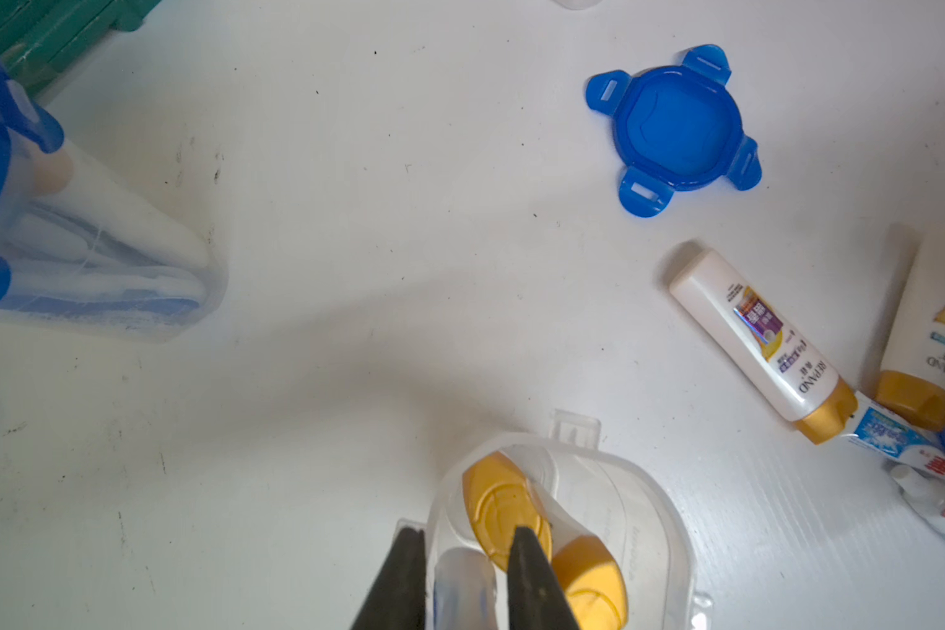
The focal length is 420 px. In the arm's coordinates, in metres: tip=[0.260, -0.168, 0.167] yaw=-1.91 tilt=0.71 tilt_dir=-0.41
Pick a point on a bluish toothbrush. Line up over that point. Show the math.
Bluish toothbrush: pixel (463, 606)
Going straight down, the gripper lands at: (467, 548)
Gap right in the picture ~ -0.001 m
Gap up in the picture ~ -0.005 m
Picture right, in the arm's axes = (cos(yaw), sin(yaw)) = (cos(-1.91), sin(-1.91)) = (-0.333, -0.943)
Picture up, in the arm's axes = (-sin(yaw), cos(yaw)) = (0.943, -0.333)
Move = gap right * picture right + gap up * picture up = -0.001 * (-0.333, -0.943) + (-0.005) * (0.943, -0.333) = (-0.004, 0.003) m
Goal = tip + move = (0.260, -0.168) + (-0.004, 0.003) = (0.256, -0.165) m
Distance to move = sqrt((-0.004)**2 + 0.003**2) = 0.005 m
Lined up before moving (within 0.02 m)? 0.005 < 0.02, so yes
